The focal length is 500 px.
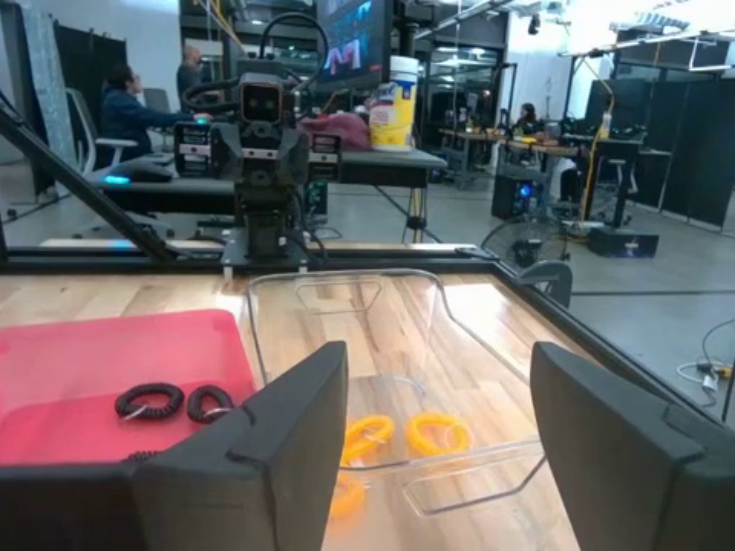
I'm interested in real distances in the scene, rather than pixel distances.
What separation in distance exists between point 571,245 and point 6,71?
4651mm

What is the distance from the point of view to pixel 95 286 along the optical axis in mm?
665

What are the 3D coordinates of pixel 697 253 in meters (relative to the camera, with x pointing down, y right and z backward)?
(-0.207, 3.083, -4.425)

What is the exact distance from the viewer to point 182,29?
15.737 feet

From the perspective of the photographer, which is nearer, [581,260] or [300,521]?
[300,521]

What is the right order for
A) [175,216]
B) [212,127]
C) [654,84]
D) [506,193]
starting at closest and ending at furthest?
[212,127]
[175,216]
[506,193]
[654,84]

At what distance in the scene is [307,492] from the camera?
0.243 ft

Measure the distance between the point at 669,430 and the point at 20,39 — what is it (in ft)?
15.608

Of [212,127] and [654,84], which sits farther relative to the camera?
[654,84]

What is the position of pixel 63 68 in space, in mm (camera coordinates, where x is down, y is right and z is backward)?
(-1521, -2219, -3759)

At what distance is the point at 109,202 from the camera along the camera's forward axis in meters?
0.694

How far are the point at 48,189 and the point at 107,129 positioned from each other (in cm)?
126.2

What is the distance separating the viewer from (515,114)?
517.3 cm

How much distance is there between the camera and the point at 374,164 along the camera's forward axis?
1060 mm

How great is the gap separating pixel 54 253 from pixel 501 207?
13.978 ft

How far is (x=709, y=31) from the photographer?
177.60 inches

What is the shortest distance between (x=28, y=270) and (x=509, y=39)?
17.713 feet

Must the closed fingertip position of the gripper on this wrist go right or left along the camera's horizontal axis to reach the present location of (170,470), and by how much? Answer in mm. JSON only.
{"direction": "left", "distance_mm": 32}

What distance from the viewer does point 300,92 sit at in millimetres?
594

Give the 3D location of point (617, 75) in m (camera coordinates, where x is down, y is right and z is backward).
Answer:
(-2.046, 2.568, -4.919)

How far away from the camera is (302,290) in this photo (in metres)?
0.701

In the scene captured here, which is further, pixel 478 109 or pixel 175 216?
pixel 478 109

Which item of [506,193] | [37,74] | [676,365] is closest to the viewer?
[676,365]

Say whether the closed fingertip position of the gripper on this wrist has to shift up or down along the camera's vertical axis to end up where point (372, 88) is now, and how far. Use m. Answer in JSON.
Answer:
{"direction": "up", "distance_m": 0.419}

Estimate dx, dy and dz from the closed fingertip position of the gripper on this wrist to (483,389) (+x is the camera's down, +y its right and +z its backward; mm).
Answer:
(91, 95, -363)

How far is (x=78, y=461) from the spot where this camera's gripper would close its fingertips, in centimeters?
34.6

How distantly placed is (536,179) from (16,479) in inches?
186.07
